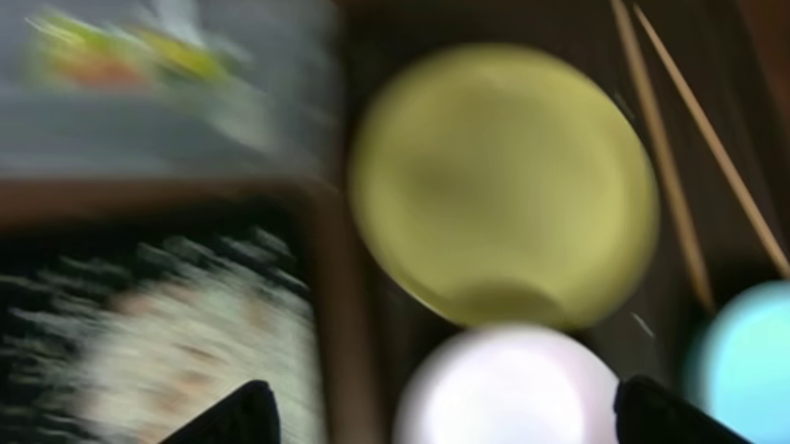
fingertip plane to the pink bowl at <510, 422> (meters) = 0.144
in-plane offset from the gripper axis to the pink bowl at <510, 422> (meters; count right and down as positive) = [+0.039, +0.160]
